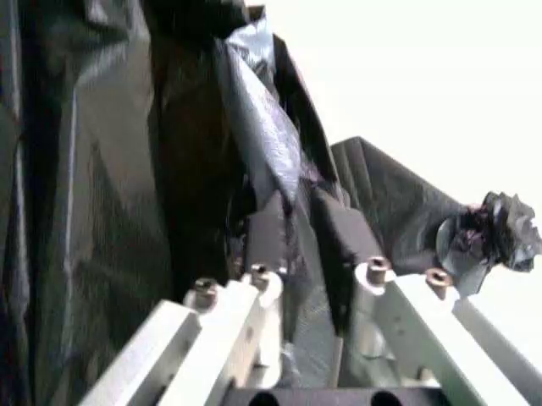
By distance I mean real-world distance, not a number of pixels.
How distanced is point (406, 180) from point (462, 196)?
0.075 metres

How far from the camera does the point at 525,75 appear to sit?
1.233 feet

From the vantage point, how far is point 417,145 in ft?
1.340

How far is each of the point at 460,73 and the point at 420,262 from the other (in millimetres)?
221

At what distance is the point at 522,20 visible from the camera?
386 millimetres

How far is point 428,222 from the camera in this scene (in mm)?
376

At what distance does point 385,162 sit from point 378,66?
0.125m

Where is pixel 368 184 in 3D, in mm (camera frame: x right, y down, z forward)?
(150, -23, 411)

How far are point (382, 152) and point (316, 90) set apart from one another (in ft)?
0.452

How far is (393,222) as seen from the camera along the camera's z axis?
0.391m

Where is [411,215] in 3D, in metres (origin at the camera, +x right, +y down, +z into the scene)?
(0.200, 0.010, 0.385)

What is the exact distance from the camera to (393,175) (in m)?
0.403

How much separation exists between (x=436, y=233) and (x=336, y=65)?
253mm

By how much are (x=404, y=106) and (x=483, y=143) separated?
0.366ft

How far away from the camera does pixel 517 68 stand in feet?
1.246

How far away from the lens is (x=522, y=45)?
1.252 feet

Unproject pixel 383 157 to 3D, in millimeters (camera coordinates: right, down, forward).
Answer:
(172, -54, 413)

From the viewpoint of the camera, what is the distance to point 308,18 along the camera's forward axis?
0.494 m
